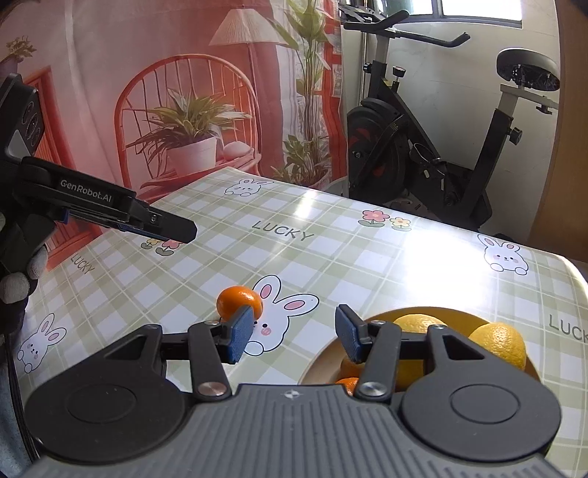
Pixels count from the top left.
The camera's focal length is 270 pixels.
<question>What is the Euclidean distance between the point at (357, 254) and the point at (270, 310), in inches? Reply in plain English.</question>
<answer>It's about 4.9 in.</answer>
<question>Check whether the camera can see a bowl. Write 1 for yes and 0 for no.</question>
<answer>1</answer>
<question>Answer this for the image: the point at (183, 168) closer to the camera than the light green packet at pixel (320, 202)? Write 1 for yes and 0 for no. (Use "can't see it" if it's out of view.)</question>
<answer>can't see it</answer>
